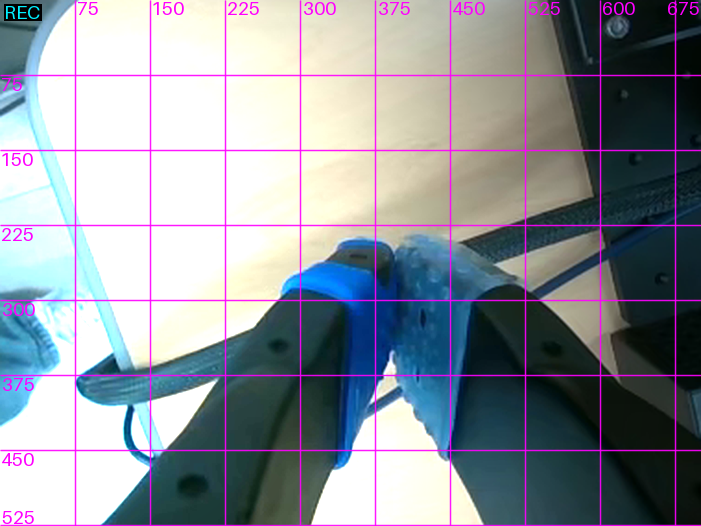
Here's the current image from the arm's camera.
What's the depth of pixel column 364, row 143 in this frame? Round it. Approx. 33 cm.
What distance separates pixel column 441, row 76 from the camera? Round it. Approx. 33 cm.
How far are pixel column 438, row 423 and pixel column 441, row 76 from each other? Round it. Approx. 24 cm.
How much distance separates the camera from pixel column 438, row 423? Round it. Approx. 12 cm.
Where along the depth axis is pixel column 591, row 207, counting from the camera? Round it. Approx. 30 cm.
